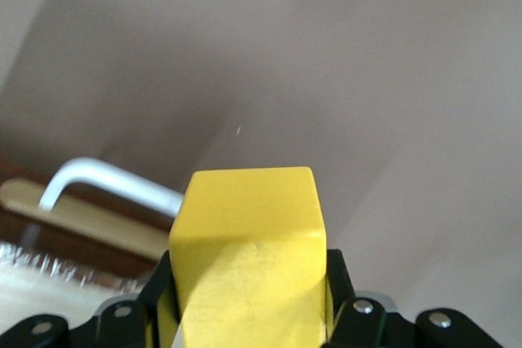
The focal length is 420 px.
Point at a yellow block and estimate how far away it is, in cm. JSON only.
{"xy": [250, 259], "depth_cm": 12.7}
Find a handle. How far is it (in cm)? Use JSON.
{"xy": [110, 183], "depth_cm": 23.1}
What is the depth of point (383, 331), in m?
0.107
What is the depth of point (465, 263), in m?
0.524
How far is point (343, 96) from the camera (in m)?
0.406
